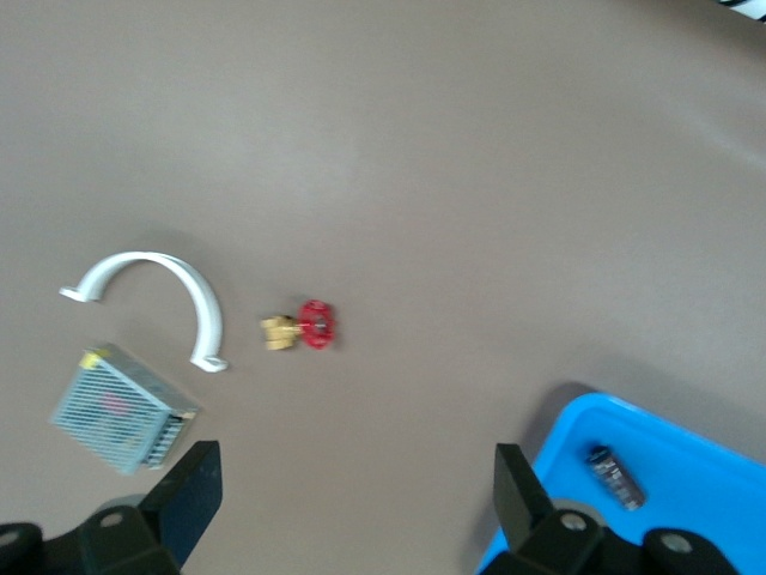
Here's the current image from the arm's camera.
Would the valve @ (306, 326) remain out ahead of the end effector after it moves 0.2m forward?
Yes

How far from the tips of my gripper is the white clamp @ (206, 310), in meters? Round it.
0.39

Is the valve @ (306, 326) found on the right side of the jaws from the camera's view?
No

